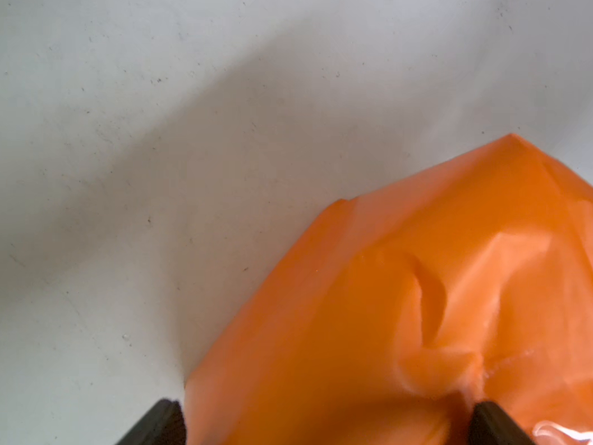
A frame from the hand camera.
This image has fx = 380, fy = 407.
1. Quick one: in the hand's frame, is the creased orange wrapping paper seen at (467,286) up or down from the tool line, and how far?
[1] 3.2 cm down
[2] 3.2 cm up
2
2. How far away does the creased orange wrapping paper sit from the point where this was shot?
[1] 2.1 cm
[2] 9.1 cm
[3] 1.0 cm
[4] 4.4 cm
2
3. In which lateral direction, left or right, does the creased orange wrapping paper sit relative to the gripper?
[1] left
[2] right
2
